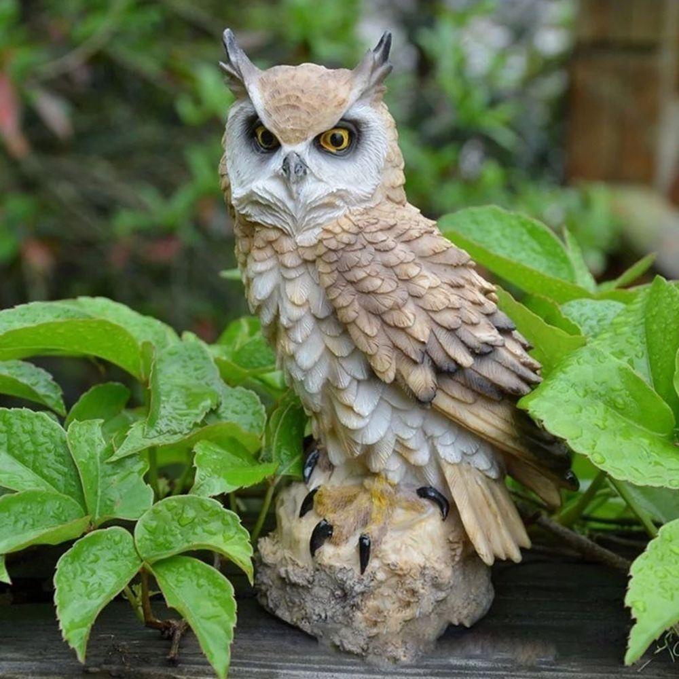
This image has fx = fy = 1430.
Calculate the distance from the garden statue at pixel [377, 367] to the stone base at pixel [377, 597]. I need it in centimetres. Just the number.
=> 8.7
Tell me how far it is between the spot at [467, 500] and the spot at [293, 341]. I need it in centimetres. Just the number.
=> 9.1
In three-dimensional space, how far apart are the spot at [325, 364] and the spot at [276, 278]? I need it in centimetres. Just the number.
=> 3.8
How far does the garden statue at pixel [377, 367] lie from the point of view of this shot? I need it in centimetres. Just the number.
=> 53.5
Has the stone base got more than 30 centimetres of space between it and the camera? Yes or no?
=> yes
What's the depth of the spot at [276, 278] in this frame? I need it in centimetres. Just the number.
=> 55.2
